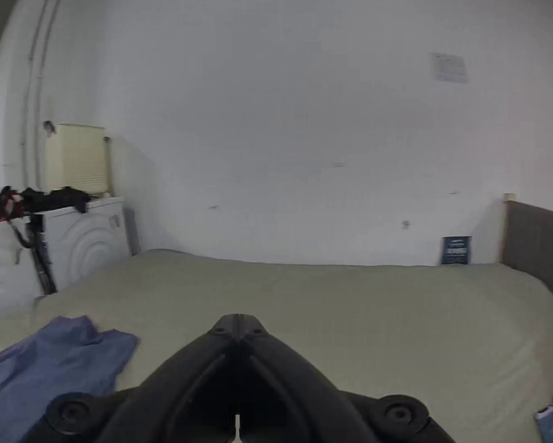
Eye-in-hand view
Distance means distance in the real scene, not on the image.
<question>How much distance lies between the point at x=191, y=177 and the point at x=112, y=75, point to point?</question>
<answer>My estimate is 107.0 cm.</answer>
<question>I want to know how far the point at x=191, y=177 is from the camera.</question>
<answer>Estimated at 122.5 cm.</answer>
<question>Work out how far the point at x=96, y=180 is from the camera's viewpoint.</question>
<answer>The point at x=96, y=180 sits about 118.2 cm away.</answer>
<question>Is the point at x=112, y=75 out past 80 cm from the camera? Yes or no?</question>
<answer>yes</answer>
